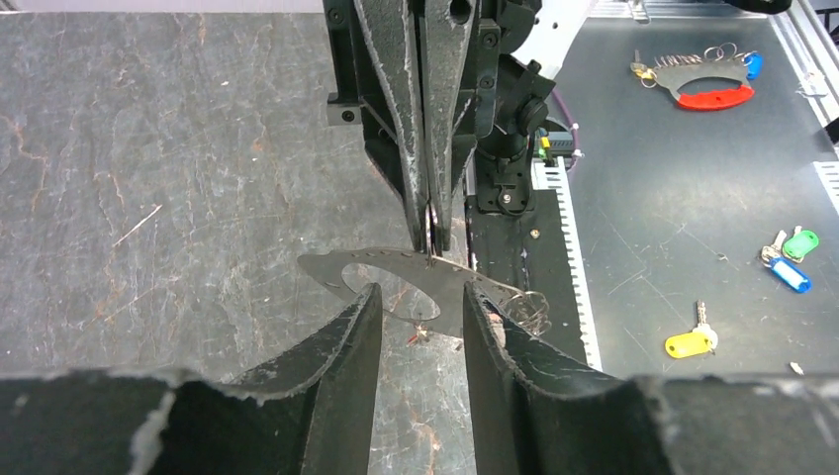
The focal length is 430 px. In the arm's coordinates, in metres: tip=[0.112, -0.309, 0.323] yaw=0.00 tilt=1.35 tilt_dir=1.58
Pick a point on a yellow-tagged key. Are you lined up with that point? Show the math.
Yellow-tagged key: at (686, 345)
Going straight down, the gripper lands at: (426, 396)
Gap right in the picture: about 0.276 m
Gap up in the picture: about 0.049 m
Picture right, in the arm's axes = (cos(yaw), sin(yaw)) = (cos(0.00), sin(0.00)) = (1.000, 0.000)
Picture up, in the arm's axes = (-sin(yaw), cos(yaw)) = (0.000, 1.000)
Move = gap right * picture right + gap up * picture up = 0.276 * (1.000, 0.000) + 0.049 * (0.000, 1.000) = (0.276, 0.049) m
Target = tip + move = (0.112, -0.309) + (0.276, 0.049) = (0.388, -0.260) m
Length of the move = sqrt(0.276^2 + 0.049^2) = 0.280 m
Lined up (within 0.02 m)? 0.280 >= 0.02, so no
